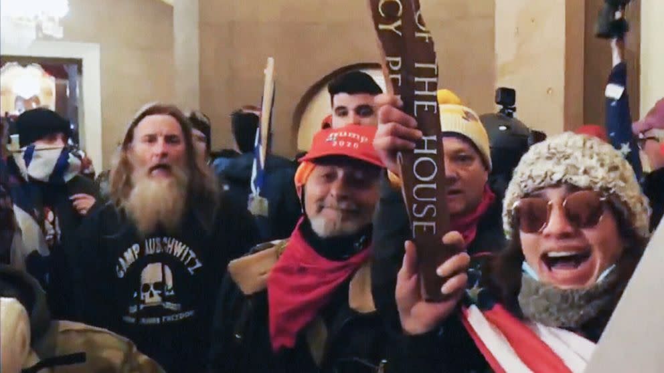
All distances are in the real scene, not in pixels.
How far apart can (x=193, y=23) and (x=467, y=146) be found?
1.85 feet

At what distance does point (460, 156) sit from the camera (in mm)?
1000

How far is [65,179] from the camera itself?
3.92 feet

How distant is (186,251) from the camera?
1247mm

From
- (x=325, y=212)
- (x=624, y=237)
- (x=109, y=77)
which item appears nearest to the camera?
(x=624, y=237)

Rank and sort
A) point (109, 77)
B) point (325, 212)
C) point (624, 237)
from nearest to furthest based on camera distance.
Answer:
point (624, 237) → point (325, 212) → point (109, 77)

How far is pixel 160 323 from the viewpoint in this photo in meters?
1.23

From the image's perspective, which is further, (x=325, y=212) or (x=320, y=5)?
(x=320, y=5)

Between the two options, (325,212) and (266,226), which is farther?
(266,226)

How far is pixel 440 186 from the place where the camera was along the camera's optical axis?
84 centimetres

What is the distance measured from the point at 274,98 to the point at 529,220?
0.53m

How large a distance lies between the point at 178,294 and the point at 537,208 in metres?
0.60

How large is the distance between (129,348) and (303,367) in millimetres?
227

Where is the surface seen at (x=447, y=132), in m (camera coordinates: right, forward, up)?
(0.14, 1.00, 0.07)

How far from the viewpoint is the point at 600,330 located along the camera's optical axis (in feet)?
2.77

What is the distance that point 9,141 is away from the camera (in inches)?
38.5

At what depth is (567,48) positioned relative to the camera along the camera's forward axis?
1380 millimetres

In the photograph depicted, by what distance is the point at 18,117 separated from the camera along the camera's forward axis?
1000mm

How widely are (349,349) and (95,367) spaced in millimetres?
314

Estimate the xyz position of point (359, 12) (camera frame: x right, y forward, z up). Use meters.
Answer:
(0.04, 1.28, 0.27)

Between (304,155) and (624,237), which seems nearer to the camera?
(624,237)

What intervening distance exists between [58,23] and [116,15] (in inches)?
12.5

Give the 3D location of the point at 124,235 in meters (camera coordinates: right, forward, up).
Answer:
(-0.32, 1.25, -0.07)
